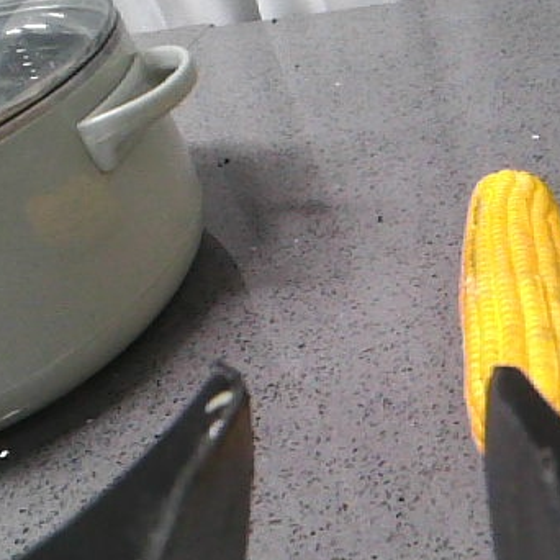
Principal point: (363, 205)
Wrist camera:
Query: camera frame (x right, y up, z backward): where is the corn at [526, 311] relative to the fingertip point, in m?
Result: (0.058, -0.006, -0.170)
